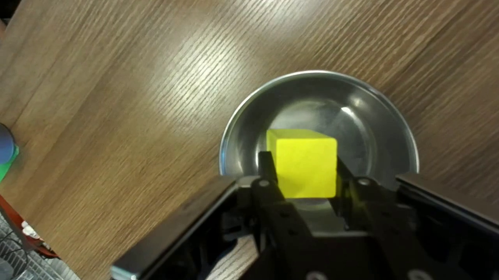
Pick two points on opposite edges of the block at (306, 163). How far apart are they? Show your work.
True span ≈ 3.3 cm
Edge pixels: (274, 163), (337, 163)
Span in pixels = 337 - 274 = 63 px
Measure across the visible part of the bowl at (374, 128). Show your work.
True span ≈ 11.4 cm
Edge pixels: (229, 119), (411, 131)
Span in pixels = √((411 - 229)² + (131 - 119)²) = 182 px
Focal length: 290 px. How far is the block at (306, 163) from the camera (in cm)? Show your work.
Distance from the camera = focal length × true span / span in pixels = 290 × 3.3 / 63 = 15.2 cm
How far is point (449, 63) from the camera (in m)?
0.203
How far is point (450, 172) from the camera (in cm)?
21.4
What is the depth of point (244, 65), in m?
0.229
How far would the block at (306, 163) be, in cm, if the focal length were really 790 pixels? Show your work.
Distance from the camera = focal length × true span / span in pixels = 790 × 3.3 / 63 = 41.4 cm
